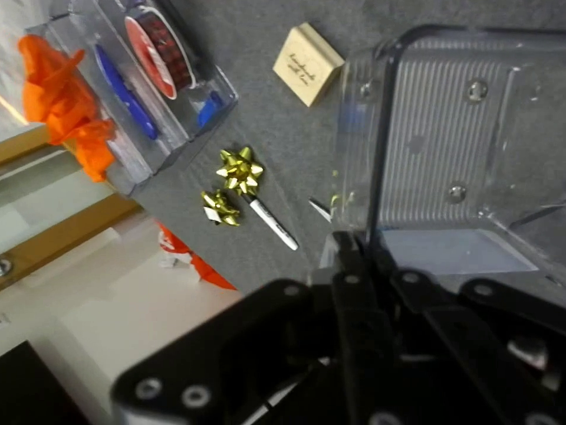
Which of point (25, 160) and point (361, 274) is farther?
point (25, 160)

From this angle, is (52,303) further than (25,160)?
No

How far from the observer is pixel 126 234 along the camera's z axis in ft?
5.96

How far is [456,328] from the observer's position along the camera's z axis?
0.10 m

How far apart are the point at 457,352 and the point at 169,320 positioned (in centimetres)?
163.6

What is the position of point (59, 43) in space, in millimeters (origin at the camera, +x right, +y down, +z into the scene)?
(-308, -232, 597)

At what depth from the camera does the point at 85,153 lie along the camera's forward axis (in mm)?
617

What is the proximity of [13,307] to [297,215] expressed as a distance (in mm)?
1441

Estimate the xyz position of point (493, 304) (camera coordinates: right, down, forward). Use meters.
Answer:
(0.055, 0.024, 0.114)

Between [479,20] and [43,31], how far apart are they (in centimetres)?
57.0

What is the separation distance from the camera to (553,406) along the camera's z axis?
0.233ft

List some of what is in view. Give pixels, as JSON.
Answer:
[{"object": "small clear plastic bin", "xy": [437, 147]}]

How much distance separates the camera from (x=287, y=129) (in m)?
0.48

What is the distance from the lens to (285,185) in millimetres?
534

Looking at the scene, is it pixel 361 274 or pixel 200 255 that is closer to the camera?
pixel 361 274

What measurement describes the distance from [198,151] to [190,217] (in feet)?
0.55

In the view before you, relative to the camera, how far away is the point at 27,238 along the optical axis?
1.71m

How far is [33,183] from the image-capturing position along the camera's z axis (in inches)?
73.88
